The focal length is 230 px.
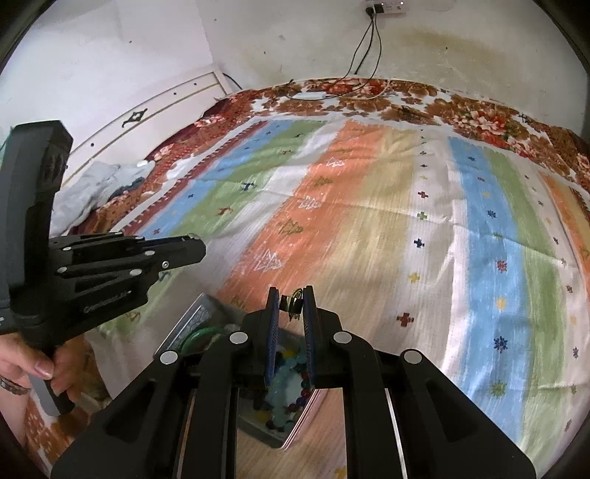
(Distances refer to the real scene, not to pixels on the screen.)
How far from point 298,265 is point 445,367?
0.719 ft

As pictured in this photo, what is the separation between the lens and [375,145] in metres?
0.494

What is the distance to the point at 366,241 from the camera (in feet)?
0.999

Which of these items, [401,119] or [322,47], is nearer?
[401,119]

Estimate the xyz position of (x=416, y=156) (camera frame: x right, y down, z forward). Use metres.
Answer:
(0.277, -0.192, 0.435)

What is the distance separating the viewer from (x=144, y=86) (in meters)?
0.701

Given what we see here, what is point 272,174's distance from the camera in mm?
469

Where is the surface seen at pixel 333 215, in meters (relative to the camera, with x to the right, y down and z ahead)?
(0.062, -0.041, 0.354)

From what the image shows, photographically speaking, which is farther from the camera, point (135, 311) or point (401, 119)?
point (401, 119)

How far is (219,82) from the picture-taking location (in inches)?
40.63

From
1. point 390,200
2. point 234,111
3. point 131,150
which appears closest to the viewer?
point 390,200

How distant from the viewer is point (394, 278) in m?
0.257

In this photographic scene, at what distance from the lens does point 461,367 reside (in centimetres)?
16.0

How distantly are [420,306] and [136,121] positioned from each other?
1.162 meters

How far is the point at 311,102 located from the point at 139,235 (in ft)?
2.581

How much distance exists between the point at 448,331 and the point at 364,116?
2.260 feet

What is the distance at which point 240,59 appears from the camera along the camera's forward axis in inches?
36.68

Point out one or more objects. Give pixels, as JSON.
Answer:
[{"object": "green bangle", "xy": [197, 333]}]
